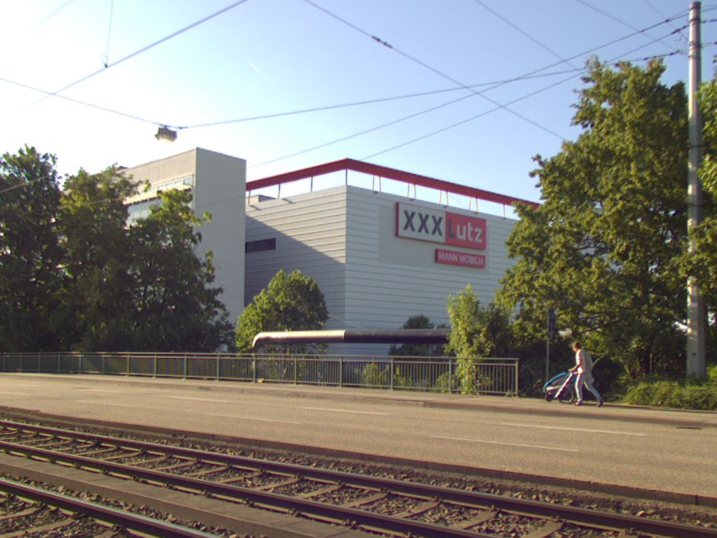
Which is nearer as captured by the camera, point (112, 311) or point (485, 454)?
point (485, 454)

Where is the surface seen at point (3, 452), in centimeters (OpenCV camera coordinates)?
(-554, 277, 1060)

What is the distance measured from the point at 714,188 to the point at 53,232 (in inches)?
1830

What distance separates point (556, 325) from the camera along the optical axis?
75.8ft

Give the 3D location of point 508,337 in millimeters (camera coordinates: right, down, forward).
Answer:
(4932, 2210, 23893)

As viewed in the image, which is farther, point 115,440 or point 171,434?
point 171,434

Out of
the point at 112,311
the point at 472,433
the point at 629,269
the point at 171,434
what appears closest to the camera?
the point at 171,434

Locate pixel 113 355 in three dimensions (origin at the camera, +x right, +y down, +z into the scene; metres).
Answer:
(-14.41, 4.93, 40.78)

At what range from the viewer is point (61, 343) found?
163ft

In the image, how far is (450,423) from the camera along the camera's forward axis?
17.2 metres

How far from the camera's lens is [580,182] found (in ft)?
82.8

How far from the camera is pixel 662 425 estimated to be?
16.5 m

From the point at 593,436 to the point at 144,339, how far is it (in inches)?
1266

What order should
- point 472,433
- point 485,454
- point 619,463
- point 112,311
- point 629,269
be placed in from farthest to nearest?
point 112,311 → point 629,269 → point 472,433 → point 485,454 → point 619,463

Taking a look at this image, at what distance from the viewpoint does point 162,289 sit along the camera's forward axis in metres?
50.5

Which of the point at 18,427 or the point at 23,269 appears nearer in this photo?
the point at 18,427

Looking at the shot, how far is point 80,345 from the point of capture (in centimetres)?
4968

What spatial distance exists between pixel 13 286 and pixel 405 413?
1468 inches

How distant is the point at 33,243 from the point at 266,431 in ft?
133

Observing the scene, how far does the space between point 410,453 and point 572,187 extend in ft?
51.3

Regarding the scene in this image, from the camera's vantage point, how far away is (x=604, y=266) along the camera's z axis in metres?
26.1

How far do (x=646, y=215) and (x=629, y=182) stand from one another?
116 centimetres

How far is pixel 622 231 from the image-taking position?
2187 cm
